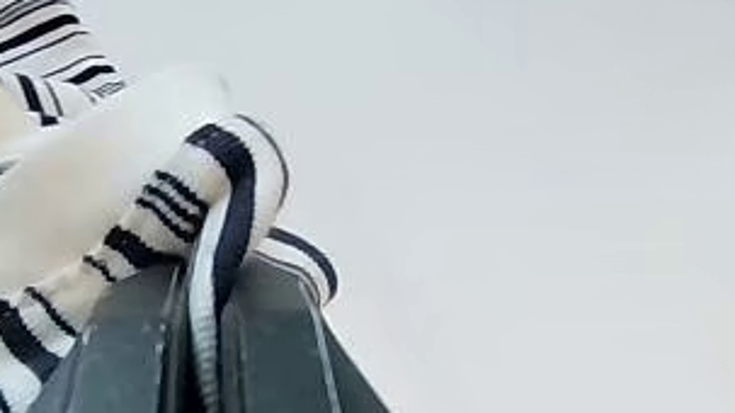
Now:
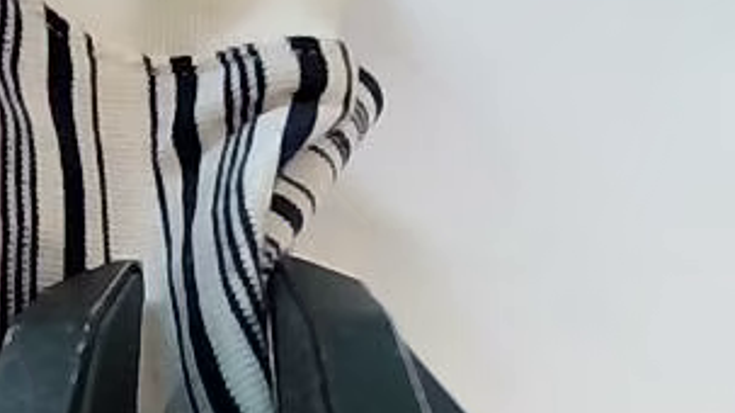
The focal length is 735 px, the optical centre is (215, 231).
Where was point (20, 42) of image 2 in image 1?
moved
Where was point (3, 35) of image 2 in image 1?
moved
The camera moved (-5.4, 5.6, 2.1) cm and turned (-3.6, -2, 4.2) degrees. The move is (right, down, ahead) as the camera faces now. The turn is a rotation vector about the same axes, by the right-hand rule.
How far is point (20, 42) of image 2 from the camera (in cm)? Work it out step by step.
Match in image 1: it moved, so can't triangulate
Depth ≈ 11.3 cm
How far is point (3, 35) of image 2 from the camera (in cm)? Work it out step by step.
Match in image 1: it moved, so can't triangulate
Depth ≈ 11.0 cm
